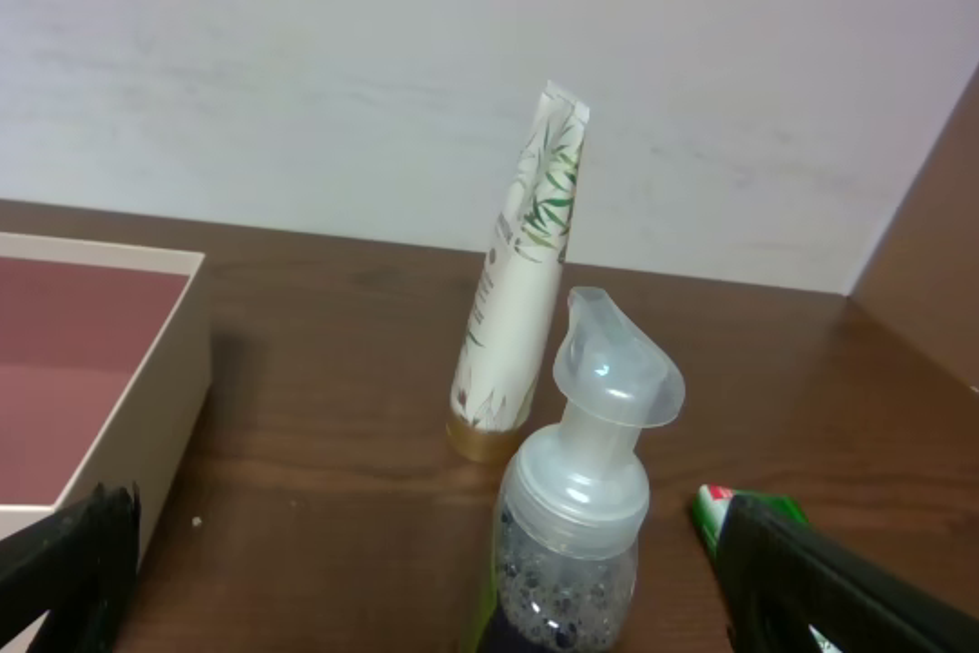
### Nudging the white leaf-printed tube sideways with fingers on its left side in the camera's view: toward the gripper or away from the gripper?
away from the gripper

### Rotating the picture 90 degrees counterclockwise, which would sit farther right, the bottle near column 573, row 488 or the white leaf-printed tube?
the bottle

### If this photo were flipped upside down, would the bottle near column 573, row 488 appear below the white leaf-printed tube?
no

### To get the white leaf-printed tube sharp after focusing on the bottle near column 573, row 488, would the focus have to move closer in?
no

